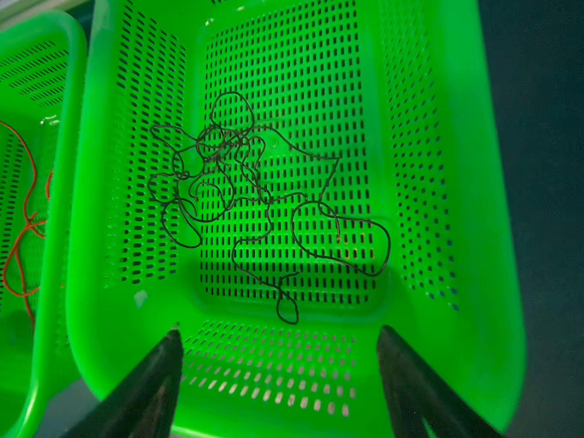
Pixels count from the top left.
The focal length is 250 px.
Input: which of the spot at pixel (486,339) and the spot at pixel (185,156) does the camera see from farther away
Output: The spot at pixel (185,156) is further away.
Input: which of the spot at pixel (405,78) and the spot at pixel (6,388) does the camera see from farther away
Output: The spot at pixel (6,388) is further away.
Input: which of the spot at pixel (361,416) and the spot at pixel (406,320) does the camera see from farther away
Output: The spot at pixel (406,320) is further away.
Input: For the log: distance between the spot at pixel (185,156) and the spot at pixel (486,339)?
Output: About 10.5 in, straight-line.
Input: depth from camera for the spot at pixel (403,234)
Output: Roughly 7.5 in from the viewpoint.
Input: Any idea how far the spot at pixel (6,388) is from the spot at pixel (405,78)?
Output: 17.8 in
